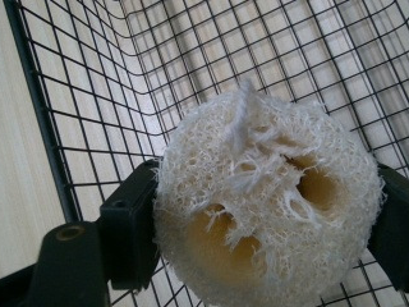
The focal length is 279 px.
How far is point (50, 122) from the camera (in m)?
0.09
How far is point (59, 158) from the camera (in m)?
0.09
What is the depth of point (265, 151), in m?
0.06
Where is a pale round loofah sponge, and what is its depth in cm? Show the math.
Position in the image: (263, 205)
Endpoints: (159, 173), (369, 232)
Span in the image = sqrt((369 - 159)**2 + (232 - 173)**2) = 218 px
True span ~ 5.1 cm
Depth = focal length * true span / span in the image = 279 * 5.1 / 218 = 6.5 cm
